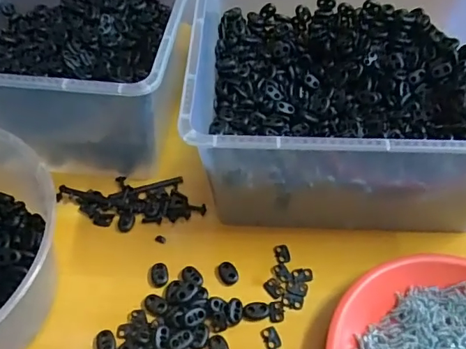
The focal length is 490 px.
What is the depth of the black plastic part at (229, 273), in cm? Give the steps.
Opposite edges: (222, 262), (233, 284)
Actual span: about 2.2 cm
Span in the image = sqrt((233 - 222)^2 + (284 - 262)^2) = 25 px
Depth = focal length * actual span / span in the image = 490 * 2.2 / 25 = 43.1 cm
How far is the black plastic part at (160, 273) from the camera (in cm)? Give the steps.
Opposite edges: (159, 262), (159, 287)
Actual span: about 2.2 cm
Span in the image = 287 - 262 = 25 px
Depth = focal length * actual span / span in the image = 490 * 2.2 / 25 = 43.1 cm
